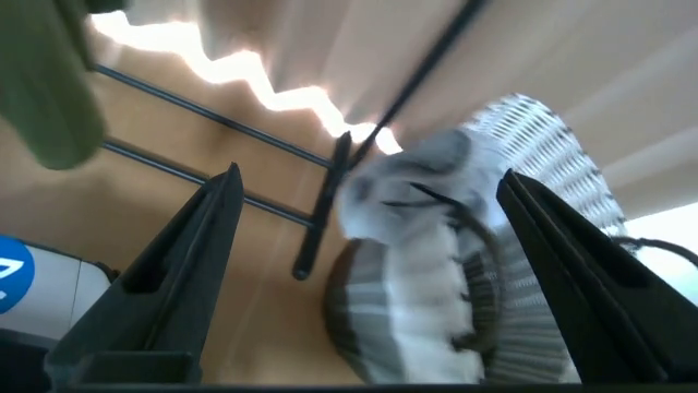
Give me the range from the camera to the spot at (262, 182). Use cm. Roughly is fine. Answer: 78 cm
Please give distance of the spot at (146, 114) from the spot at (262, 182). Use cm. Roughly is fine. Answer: 28 cm
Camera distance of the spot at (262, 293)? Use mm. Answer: 715 mm
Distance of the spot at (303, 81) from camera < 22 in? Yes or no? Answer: No
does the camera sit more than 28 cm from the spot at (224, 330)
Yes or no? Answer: Yes
